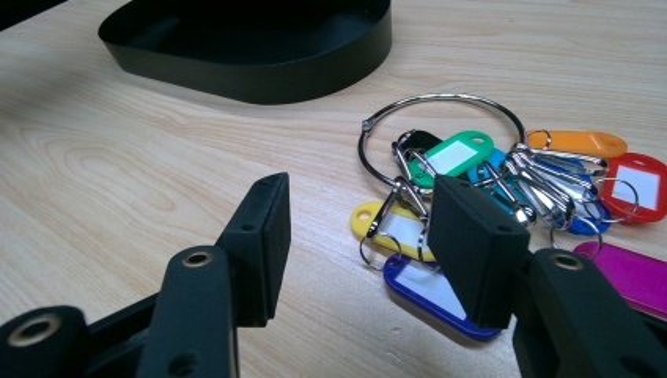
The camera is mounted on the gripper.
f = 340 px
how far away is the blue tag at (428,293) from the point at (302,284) approximately 0.052 m
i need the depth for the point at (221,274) approximately 0.064 m
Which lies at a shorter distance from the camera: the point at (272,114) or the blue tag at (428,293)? the blue tag at (428,293)
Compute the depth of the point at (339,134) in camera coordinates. approximately 0.208 m
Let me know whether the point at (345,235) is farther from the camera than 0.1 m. yes
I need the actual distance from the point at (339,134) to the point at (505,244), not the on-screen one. approximately 0.148 m
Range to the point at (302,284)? approximately 0.146 m
